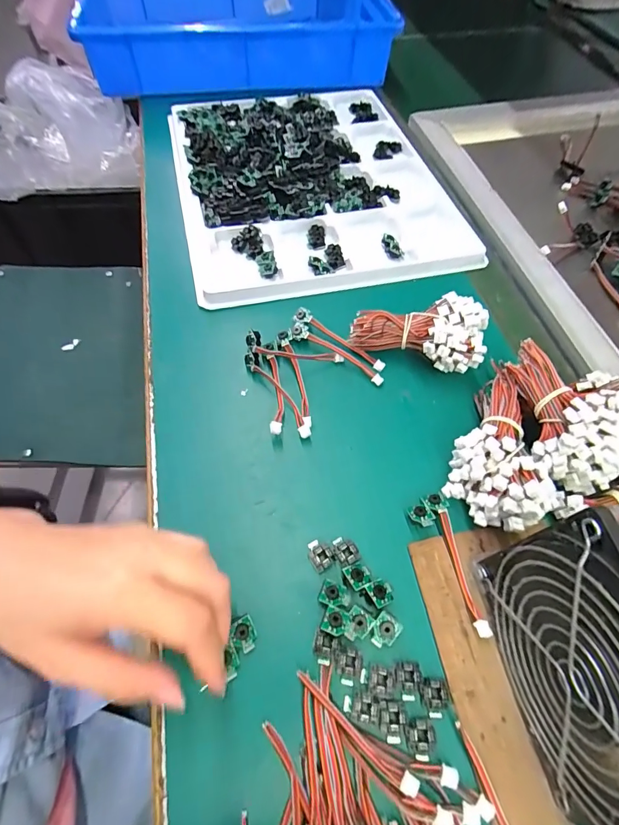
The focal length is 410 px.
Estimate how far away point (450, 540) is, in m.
0.250
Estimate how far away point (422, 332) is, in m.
0.305
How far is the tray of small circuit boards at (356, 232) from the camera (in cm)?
45.6
